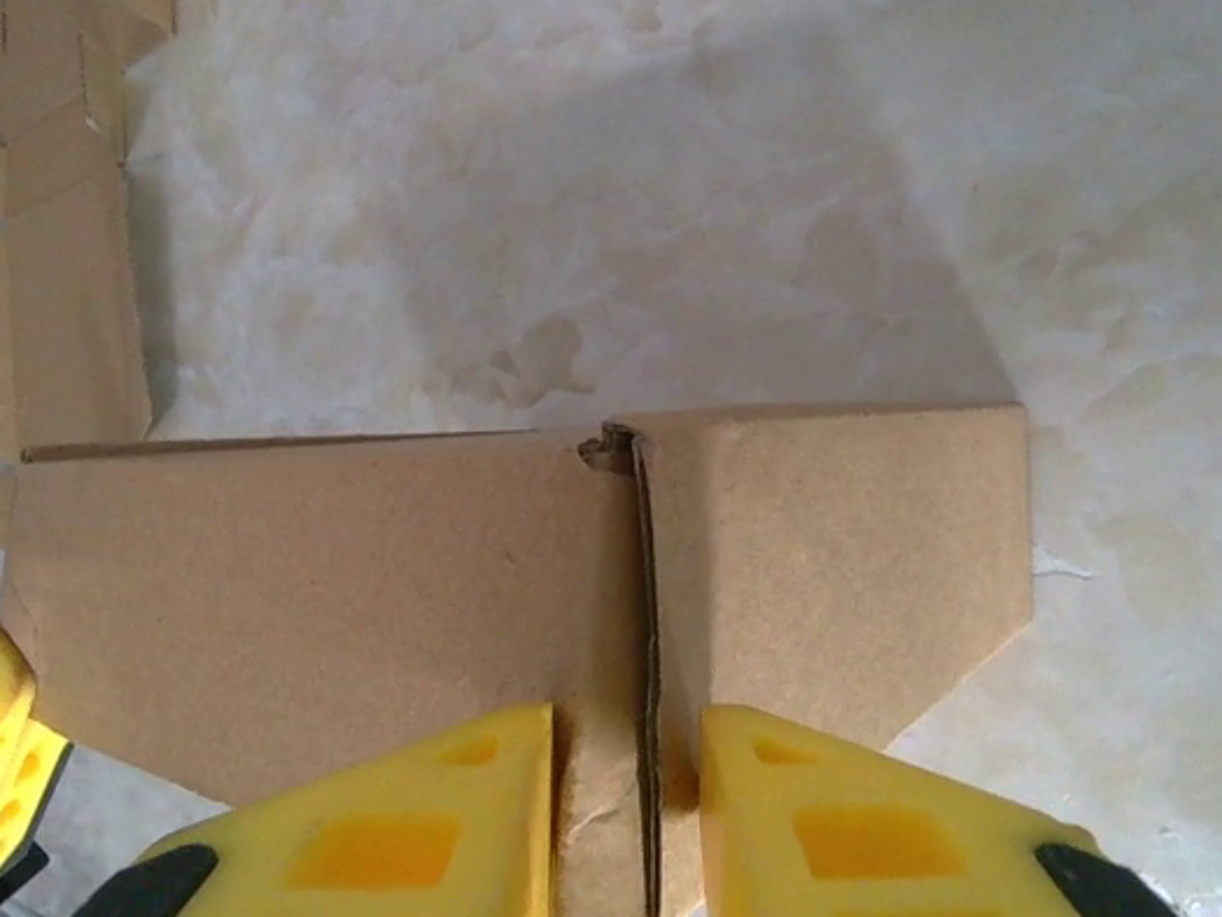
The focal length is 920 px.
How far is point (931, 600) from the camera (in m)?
0.150
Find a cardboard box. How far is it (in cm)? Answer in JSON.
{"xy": [243, 617], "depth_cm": 13.0}
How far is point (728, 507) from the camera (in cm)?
10.1
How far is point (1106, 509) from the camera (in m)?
0.200
